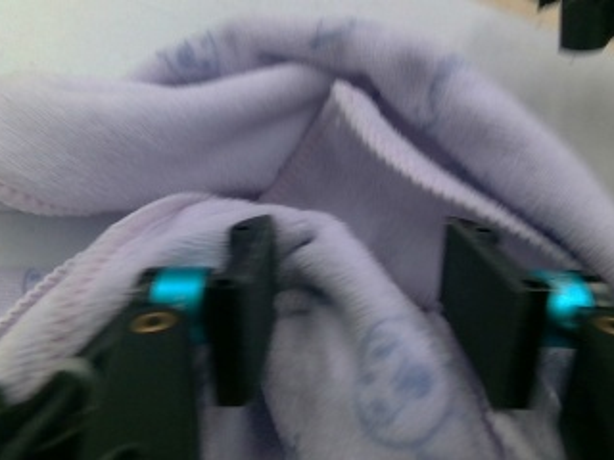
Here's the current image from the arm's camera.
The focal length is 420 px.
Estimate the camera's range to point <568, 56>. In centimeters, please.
It's about 23.4cm away.
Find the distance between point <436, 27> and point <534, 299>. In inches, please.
I get 8.3in.
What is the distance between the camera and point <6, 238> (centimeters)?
Close to 14.0cm.
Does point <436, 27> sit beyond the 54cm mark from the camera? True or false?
false
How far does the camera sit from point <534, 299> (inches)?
Around 2.8in.
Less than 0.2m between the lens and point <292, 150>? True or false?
true
